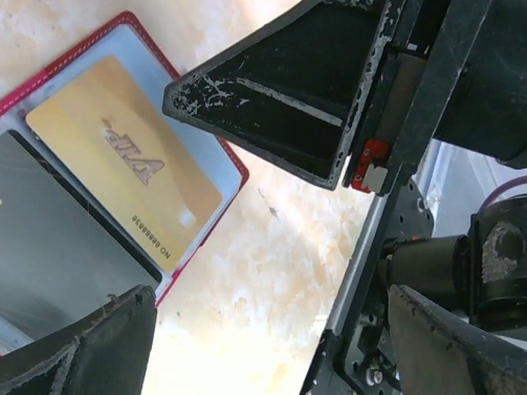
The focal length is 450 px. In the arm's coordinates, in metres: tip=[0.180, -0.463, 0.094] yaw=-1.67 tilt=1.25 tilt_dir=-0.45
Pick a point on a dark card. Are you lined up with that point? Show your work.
Dark card: at (2, 229)
Going straight down, the gripper lands at: (140, 309)
Offset right in the picture ≈ -0.064 m
Offset up in the picture ≈ 0.023 m
Picture right, in the arm's axes = (cos(yaw), sin(yaw)) = (cos(-1.67), sin(-1.67)) = (-0.099, -0.995)
Picture up, in the arm's axes = (-sin(yaw), cos(yaw)) = (0.995, -0.099)
Move = offset right * picture right + offset up * picture up = -0.064 * (-0.099, -0.995) + 0.023 * (0.995, -0.099) = (0.029, 0.061) m
Target = tip + move = (0.180, -0.463) + (0.029, 0.061) = (0.209, -0.402) m
Distance to move = sqrt(0.029^2 + 0.061^2) = 0.068 m
Lined up (within 0.02 m)? 0.068 >= 0.02, so no
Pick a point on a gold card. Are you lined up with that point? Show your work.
Gold card: at (97, 123)
Going straight down, the gripper lands at: (140, 309)
Offset right in the picture ≈ -0.034 m
Offset up in the picture ≈ 0.075 m
Picture right, in the arm's axes = (cos(yaw), sin(yaw)) = (cos(-1.67), sin(-1.67)) = (-0.099, -0.995)
Picture up, in the arm's axes = (-sin(yaw), cos(yaw)) = (0.995, -0.099)
Move = offset right * picture right + offset up * picture up = -0.034 * (-0.099, -0.995) + 0.075 * (0.995, -0.099) = (0.078, 0.026) m
Target = tip + move = (0.180, -0.463) + (0.078, 0.026) = (0.258, -0.437) m
Distance to move = sqrt(0.078^2 + 0.026^2) = 0.082 m
Lined up (within 0.02 m)? 0.082 >= 0.02, so no
